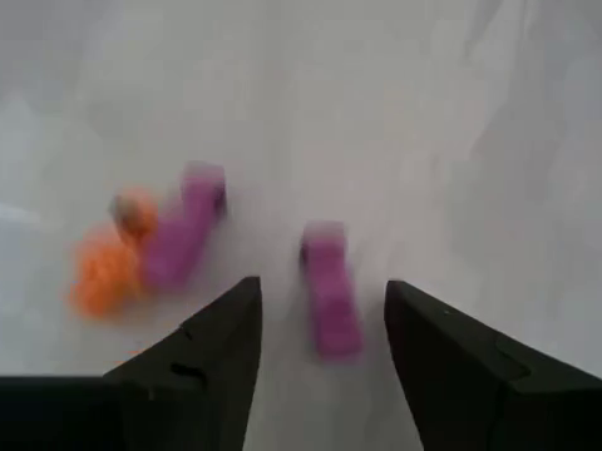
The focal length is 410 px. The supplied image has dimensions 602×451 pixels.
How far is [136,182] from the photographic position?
124 mm

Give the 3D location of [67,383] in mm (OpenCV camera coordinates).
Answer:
(-20, 14, 35)

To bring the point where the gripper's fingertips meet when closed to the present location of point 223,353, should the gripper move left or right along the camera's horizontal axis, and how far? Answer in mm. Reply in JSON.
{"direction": "left", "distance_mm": 21}

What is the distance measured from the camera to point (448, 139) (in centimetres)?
13.4

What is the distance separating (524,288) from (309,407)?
0.07 metres

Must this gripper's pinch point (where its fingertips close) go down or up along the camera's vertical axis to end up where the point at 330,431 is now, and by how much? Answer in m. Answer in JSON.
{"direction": "down", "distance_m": 0.031}

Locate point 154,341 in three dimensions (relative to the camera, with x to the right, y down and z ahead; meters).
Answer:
(-0.038, 0.030, 0.105)

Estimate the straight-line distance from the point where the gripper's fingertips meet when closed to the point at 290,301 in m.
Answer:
0.01

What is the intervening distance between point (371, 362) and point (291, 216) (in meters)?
0.05

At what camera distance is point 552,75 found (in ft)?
0.48

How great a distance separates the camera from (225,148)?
0.13 metres

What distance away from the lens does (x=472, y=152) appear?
0.13 metres

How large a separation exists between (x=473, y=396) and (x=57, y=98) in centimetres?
14.9

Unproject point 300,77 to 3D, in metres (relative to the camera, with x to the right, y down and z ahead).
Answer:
(0.000, -0.052, 0.142)

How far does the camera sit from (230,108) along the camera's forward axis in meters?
0.14

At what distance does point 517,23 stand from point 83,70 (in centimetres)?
15.9

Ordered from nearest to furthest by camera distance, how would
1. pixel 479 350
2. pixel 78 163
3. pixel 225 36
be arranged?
pixel 479 350 → pixel 78 163 → pixel 225 36

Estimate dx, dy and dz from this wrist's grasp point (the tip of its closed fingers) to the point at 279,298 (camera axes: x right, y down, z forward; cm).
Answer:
(-1.4, 0.1, 0.2)

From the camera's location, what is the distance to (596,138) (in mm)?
136

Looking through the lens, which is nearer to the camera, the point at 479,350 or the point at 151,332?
the point at 479,350

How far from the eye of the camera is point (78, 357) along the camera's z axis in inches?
4.03

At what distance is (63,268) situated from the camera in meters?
0.11

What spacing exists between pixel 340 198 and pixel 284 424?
0.211 feet

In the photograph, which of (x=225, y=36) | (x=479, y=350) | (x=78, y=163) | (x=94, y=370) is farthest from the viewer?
(x=225, y=36)

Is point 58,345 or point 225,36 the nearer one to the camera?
point 58,345

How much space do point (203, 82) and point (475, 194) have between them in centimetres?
9.7
